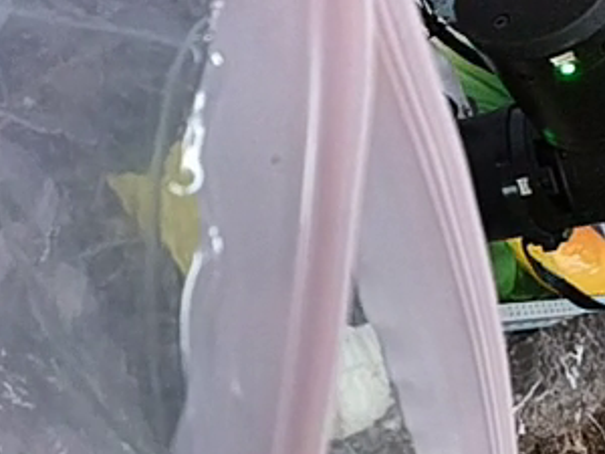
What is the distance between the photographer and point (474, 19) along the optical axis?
20.7 centimetres

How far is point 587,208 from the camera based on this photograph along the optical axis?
10.11 inches

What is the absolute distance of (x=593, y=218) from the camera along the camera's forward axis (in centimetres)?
25.9

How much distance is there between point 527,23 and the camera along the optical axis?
0.632 feet

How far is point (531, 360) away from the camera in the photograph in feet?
1.691

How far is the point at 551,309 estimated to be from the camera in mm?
430

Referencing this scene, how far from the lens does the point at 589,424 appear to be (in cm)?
51.2

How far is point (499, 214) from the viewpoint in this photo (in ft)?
0.912
